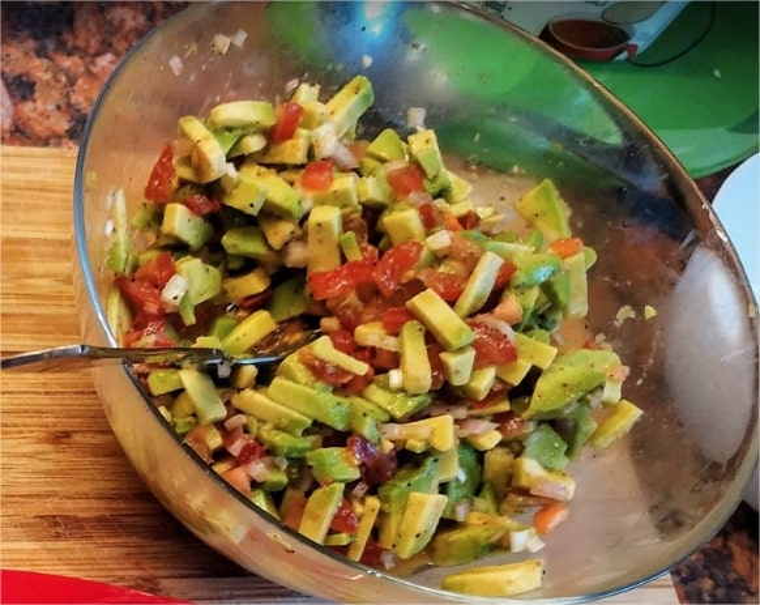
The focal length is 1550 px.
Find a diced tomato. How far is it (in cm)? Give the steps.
Pixel: (340, 278)
Edges: (310, 289), (372, 267)
Span in pixels = sqrt((372 - 310)^2 + (289 - 267)^2) = 66 px
Physical span ≈ 2.1 cm
Depth = focal length * physical span / span in pixels = 1550 * 2.1 / 66 = 49.3 cm
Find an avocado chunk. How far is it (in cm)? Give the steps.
Pixel: (496, 579)
Edges: (442, 586), (542, 574)
Span in pixels = sqrt((542 - 442)^2 + (586 - 574)^2) = 101 px
Physical span ≈ 3.0 cm
Depth = focal length * physical span / span in pixels = 1550 * 3.0 / 101 = 46.0 cm
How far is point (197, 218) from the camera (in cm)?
48.4
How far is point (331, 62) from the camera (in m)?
0.54
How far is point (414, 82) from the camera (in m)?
0.55
